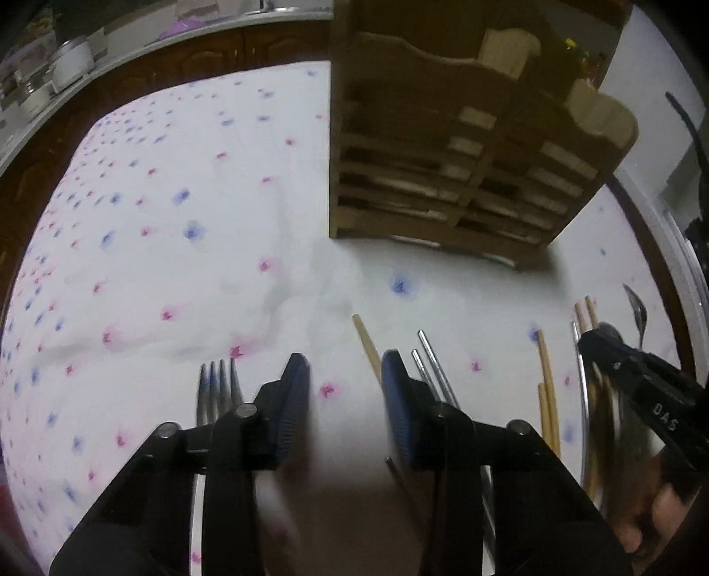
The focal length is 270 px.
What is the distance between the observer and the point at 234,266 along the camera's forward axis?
0.146m

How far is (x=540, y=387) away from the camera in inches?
4.93

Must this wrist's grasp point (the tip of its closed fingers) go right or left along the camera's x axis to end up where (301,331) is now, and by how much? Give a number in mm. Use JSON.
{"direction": "left", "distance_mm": 19}

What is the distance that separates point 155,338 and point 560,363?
0.806ft

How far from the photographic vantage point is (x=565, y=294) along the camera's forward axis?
0.515ft

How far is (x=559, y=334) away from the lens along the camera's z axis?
142 mm

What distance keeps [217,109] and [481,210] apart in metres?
0.288

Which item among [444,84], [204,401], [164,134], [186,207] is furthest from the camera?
[164,134]

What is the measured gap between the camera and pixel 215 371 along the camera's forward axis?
11.9 centimetres

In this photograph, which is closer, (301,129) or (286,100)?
(301,129)

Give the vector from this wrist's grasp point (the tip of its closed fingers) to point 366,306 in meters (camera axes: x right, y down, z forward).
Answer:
(0.013, -0.027, 0.011)

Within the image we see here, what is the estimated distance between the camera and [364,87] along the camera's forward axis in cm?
7.9

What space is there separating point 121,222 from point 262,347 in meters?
0.157

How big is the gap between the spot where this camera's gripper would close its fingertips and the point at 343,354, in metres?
0.005

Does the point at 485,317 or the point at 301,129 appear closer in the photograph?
the point at 485,317

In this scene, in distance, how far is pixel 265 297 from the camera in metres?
0.139

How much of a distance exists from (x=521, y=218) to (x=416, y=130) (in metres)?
0.081

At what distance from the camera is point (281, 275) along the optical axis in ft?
0.476

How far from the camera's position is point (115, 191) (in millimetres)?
172

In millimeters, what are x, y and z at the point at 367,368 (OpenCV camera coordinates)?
(12, 37, 126)

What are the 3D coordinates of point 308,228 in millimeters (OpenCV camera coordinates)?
(-20, -37, 161)

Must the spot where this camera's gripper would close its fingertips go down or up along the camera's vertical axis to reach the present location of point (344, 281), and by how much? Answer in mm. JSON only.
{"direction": "up", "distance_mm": 40}

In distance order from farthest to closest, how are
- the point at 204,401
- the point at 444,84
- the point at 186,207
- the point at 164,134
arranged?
1. the point at 164,134
2. the point at 186,207
3. the point at 204,401
4. the point at 444,84

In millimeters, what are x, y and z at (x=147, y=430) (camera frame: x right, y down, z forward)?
(-98, 71, 99)

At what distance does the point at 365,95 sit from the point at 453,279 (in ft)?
0.368

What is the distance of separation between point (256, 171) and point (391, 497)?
0.724ft

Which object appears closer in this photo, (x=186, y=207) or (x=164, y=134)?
(x=186, y=207)
